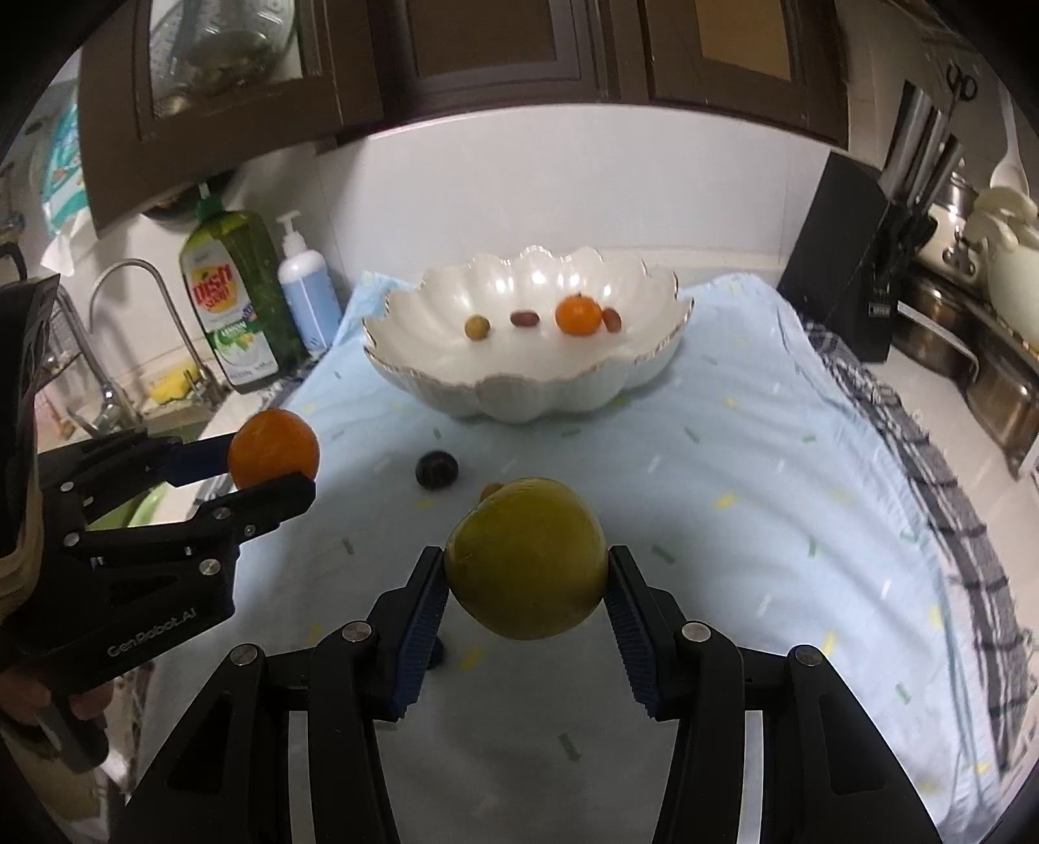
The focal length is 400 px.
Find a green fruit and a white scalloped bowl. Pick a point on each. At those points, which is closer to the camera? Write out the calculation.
Green fruit: at (525, 561), depth ≈ 9.3 cm
White scalloped bowl: at (416, 347), depth ≈ 36.9 cm
Compare the depths: 9.3 < 36.9
Closer: green fruit
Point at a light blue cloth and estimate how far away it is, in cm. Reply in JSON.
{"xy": [752, 493], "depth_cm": 22.8}
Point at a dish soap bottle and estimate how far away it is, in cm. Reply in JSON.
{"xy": [304, 280], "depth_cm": 37.2}
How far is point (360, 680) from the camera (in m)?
0.061
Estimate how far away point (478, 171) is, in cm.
37.1
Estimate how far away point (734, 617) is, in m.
0.173
